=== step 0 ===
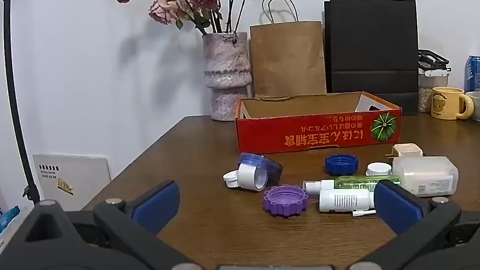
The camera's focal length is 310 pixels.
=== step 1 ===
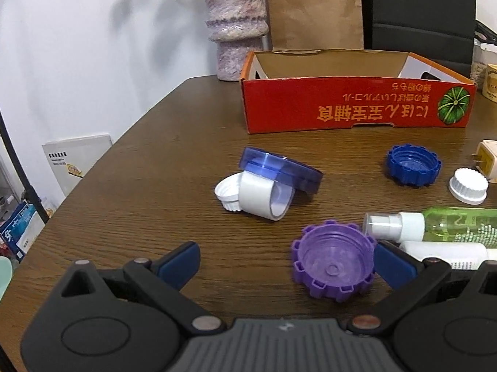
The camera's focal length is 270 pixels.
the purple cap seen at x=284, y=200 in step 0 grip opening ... 5 cm
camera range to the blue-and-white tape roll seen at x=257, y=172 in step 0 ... 43 cm
